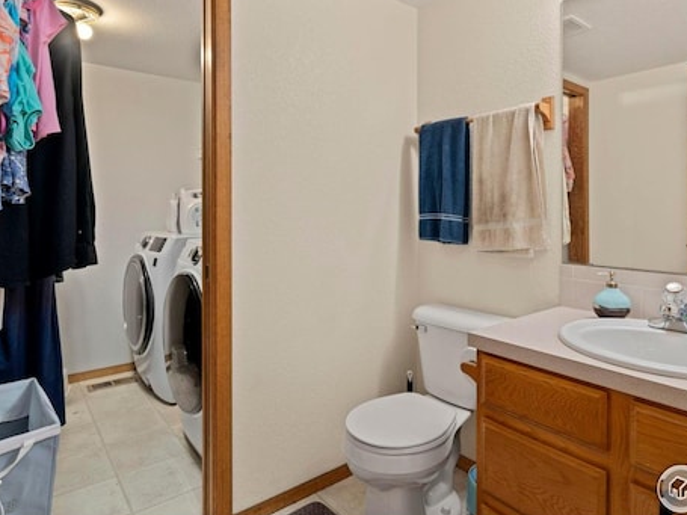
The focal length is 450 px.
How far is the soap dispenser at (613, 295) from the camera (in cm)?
148.5
